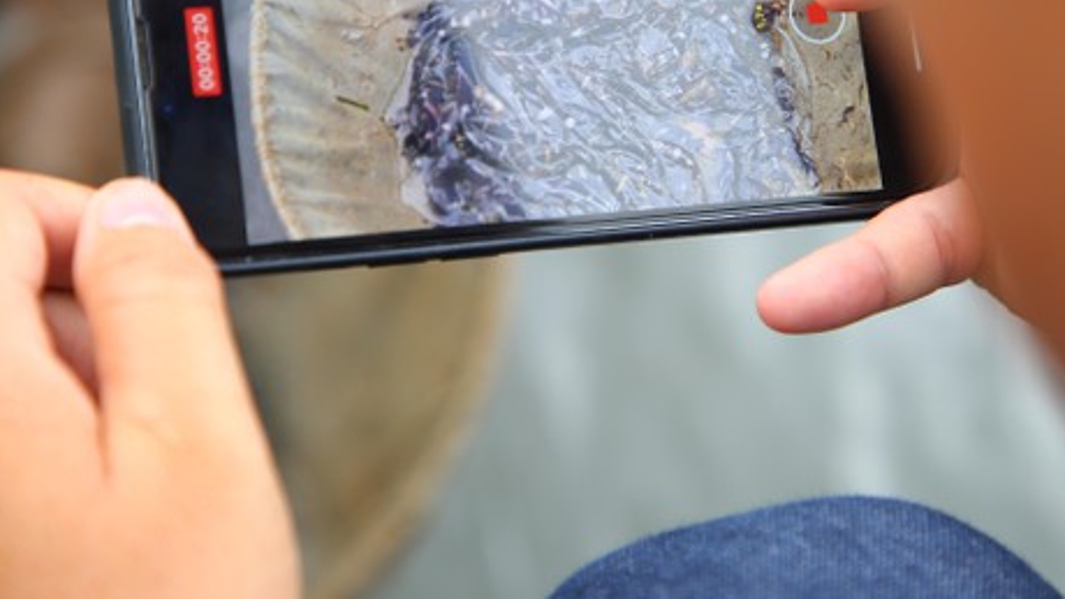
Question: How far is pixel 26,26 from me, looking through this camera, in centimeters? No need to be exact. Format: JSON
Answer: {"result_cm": 55}

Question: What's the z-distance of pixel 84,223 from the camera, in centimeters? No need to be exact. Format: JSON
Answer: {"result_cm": 36}

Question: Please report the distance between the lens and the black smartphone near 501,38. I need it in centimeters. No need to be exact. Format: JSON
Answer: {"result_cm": 44}

